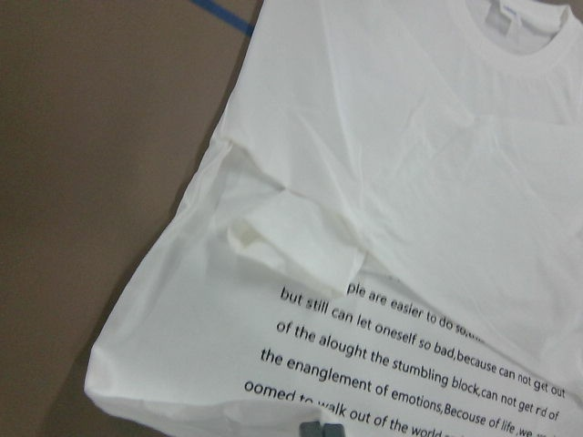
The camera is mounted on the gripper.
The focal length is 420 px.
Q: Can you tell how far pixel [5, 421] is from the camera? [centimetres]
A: Around 25.2 centimetres.
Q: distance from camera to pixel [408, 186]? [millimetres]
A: Around 341 millimetres.
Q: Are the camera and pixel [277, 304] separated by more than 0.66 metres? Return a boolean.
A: False
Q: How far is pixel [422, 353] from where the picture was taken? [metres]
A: Around 0.319 metres.
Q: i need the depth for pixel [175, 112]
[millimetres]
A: Around 303 millimetres.
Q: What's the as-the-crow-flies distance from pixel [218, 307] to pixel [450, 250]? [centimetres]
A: Around 18.7 centimetres.
